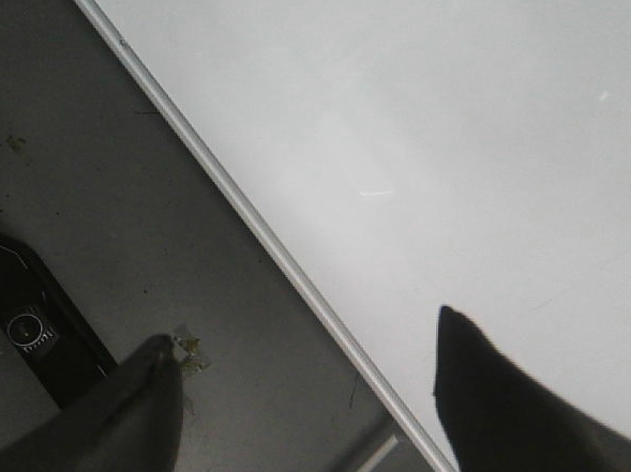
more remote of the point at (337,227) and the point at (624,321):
point at (337,227)
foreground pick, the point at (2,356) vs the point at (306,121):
point at (306,121)
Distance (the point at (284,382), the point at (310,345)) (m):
0.091
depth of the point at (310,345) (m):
1.103
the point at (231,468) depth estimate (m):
1.030
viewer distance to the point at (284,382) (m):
1.080
